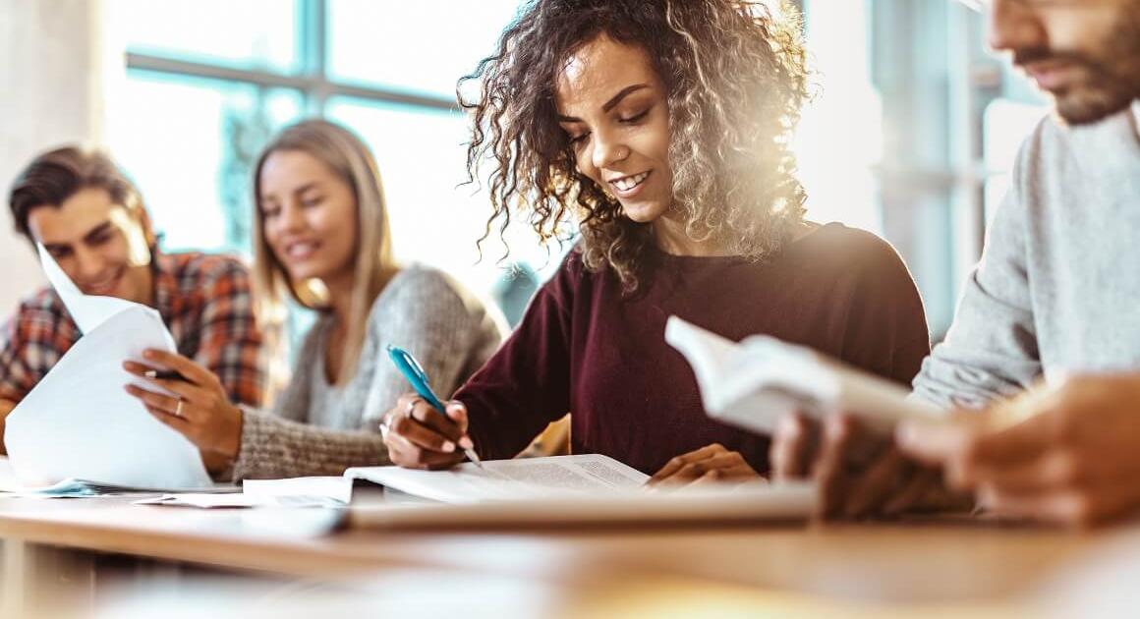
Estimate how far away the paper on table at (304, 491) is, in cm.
121.8
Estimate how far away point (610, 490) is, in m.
0.762
